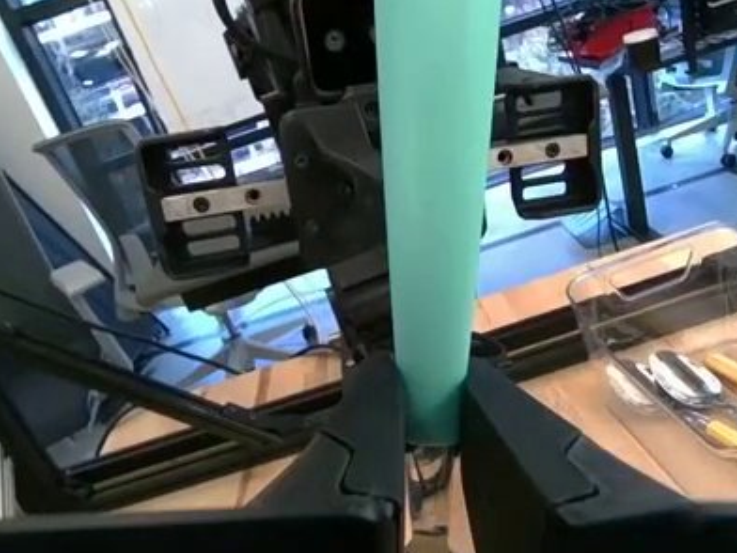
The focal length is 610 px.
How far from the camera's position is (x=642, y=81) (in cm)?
337.4

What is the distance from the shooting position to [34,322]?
55.8 centimetres

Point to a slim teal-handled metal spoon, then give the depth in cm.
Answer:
(435, 164), 7.5 cm

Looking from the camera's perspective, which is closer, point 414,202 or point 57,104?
point 414,202

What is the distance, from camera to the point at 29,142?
10.052 feet

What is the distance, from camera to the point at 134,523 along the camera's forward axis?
3.5 centimetres

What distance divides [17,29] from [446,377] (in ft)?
12.422

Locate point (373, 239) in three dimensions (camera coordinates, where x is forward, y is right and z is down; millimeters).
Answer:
(212, 2, -13)

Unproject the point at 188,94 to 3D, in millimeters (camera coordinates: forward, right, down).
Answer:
(3012, -878, -891)

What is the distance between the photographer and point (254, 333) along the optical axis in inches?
104.93

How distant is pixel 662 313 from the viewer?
0.566 meters

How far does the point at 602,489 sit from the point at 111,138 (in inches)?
84.96

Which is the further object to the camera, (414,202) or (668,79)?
(668,79)

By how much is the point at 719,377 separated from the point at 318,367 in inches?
15.90

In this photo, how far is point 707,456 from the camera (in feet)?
1.379

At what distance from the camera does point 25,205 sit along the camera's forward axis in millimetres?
2941

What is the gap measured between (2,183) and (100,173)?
0.380 m

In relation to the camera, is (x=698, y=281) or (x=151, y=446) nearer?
(x=698, y=281)
